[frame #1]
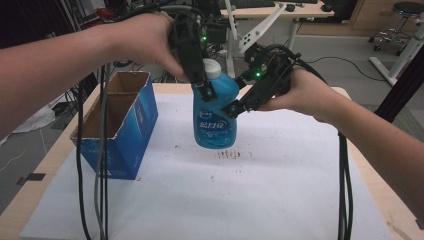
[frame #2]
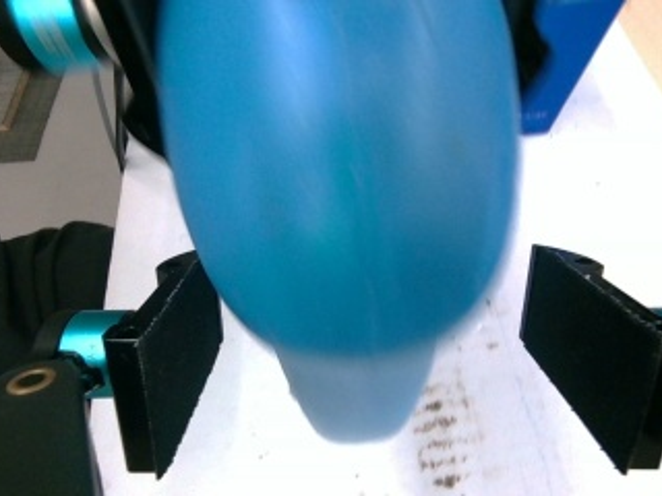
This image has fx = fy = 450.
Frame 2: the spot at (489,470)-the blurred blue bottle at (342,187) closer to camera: the blurred blue bottle at (342,187)
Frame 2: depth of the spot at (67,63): 63 mm
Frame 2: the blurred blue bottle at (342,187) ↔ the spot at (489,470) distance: 296 mm
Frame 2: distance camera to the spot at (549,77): 349 mm
